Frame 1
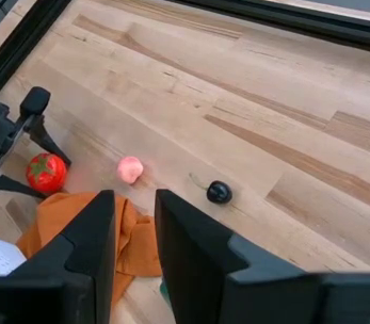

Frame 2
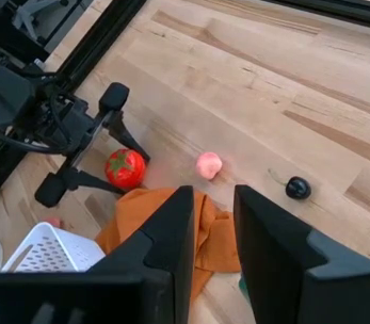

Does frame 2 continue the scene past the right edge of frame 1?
no

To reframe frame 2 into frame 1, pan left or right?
right

